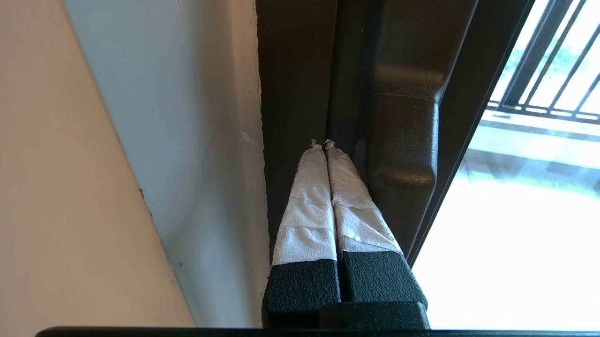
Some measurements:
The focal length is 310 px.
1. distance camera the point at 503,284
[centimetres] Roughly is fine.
Roughly 125 centimetres from the viewpoint.
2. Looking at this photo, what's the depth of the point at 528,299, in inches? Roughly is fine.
Roughly 47 inches.
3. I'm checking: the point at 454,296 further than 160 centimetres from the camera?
No
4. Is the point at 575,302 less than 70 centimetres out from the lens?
No
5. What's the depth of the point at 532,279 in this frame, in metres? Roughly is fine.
Depth: 1.27 metres.
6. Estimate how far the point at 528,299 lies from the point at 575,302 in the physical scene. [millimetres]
I get 180 millimetres.
